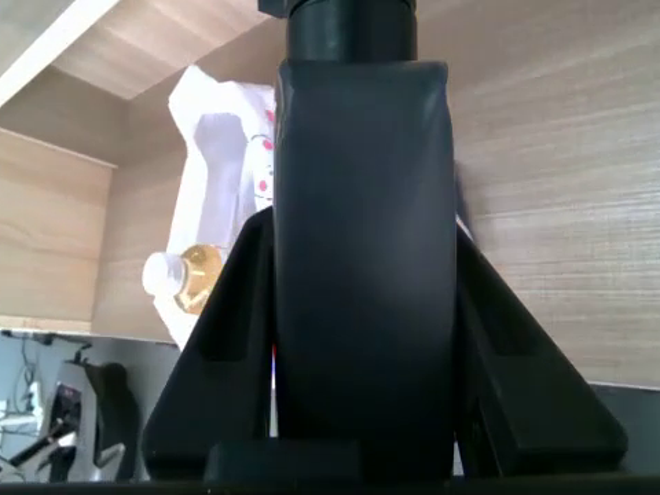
Operator: From where this photo was taken, how far away is the point at [113, 387]? Use inches.
Robot: 70.5 inches.
Operator: How far does the camera sit from the point at [129, 285]? Use inches.
Robot: 30.7 inches.
Operator: i need the depth for the point at [165, 204]
Use inches.
Robot: 30.0 inches.
Operator: camera to the point at [457, 395] distance pls
Use inches.
Robot: 3.7 inches.
Operator: What distance is the point at [37, 468] from the camera at? Use inches.
Robot: 70.0 inches.
